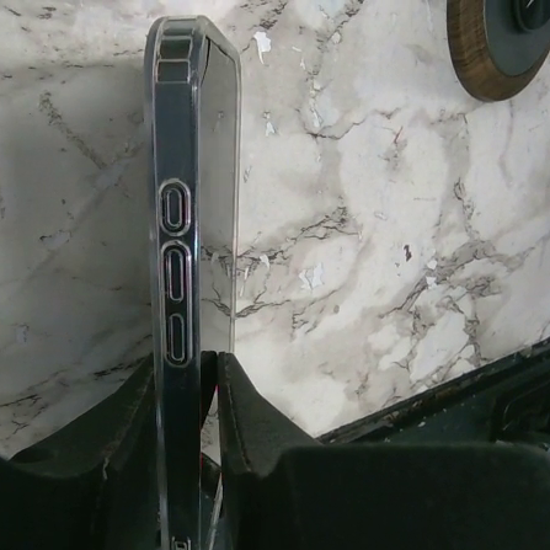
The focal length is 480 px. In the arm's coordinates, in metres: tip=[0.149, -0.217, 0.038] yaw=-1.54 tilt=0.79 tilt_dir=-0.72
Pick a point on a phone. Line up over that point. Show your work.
Phone: pixel (192, 185)
Going straight down, the gripper lands at: (149, 332)
Error right in the picture ≈ -0.019 m (measured in the arm's xy plane; from this camera angle, the point appears right of the landing spot)
Error up in the picture ≈ 0.057 m
Picture right, in the arm's axes = (cos(yaw), sin(yaw)) = (cos(-1.54), sin(-1.54)) = (0.031, -1.000)
Picture up, in the arm's axes = (-sin(yaw), cos(yaw)) = (1.000, 0.031)
Move = error right * picture right + error up * picture up = -0.019 * (0.031, -1.000) + 0.057 * (1.000, 0.031) = (0.056, 0.021) m
Goal = tip + move = (0.149, -0.217) + (0.056, 0.021) = (0.205, -0.196) m
Length of the move = sqrt(0.056^2 + 0.021^2) = 0.060 m
Lined up before moving (within 0.02 m)? 0.060 >= 0.02, so no
